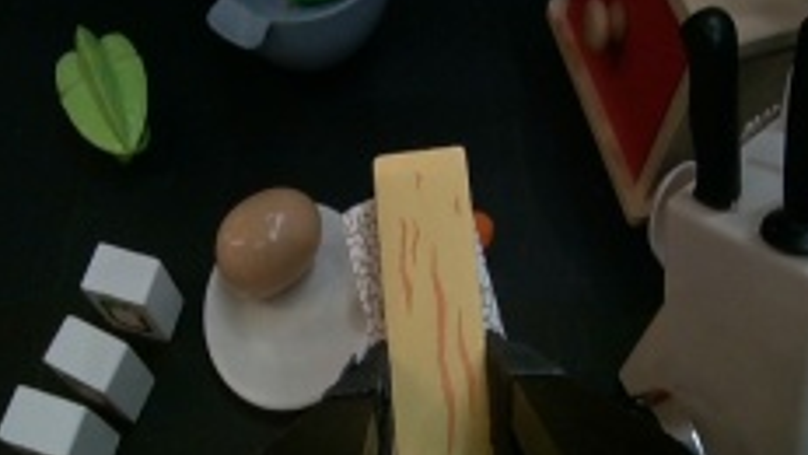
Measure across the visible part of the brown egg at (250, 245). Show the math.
Real span: about 5.2 cm
Opposite edges: (215, 245), (316, 245)
Span in pixels = 316 - 215 = 101 px
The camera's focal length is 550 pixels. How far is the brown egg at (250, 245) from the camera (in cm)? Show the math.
Depth = focal length * real span / span in pixels = 550 * 5.2 / 101 = 28.3 cm
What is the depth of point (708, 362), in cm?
23.6
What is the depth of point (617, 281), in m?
0.32
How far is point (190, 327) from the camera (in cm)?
30.5
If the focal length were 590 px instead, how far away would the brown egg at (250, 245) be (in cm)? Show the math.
Depth = focal length * real span / span in pixels = 590 * 5.2 / 101 = 30.4 cm
